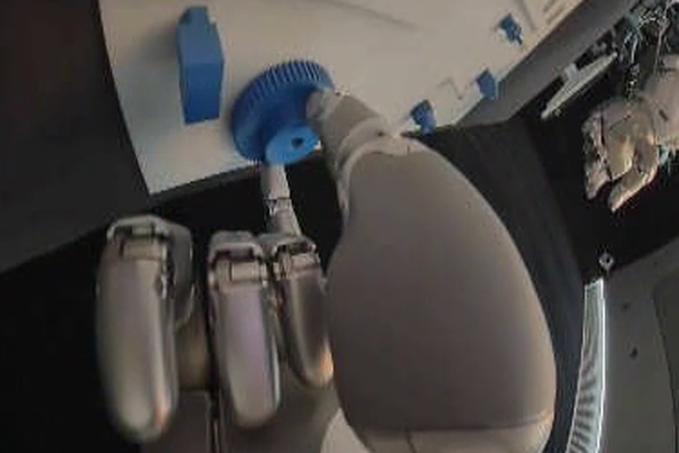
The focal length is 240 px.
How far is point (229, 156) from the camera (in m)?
0.142
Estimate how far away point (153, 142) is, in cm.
9.5
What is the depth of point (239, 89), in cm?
10.3
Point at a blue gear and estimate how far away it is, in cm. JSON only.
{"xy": [268, 118], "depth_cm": 11.4}
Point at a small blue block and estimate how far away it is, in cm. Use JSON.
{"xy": [200, 53], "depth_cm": 5.6}
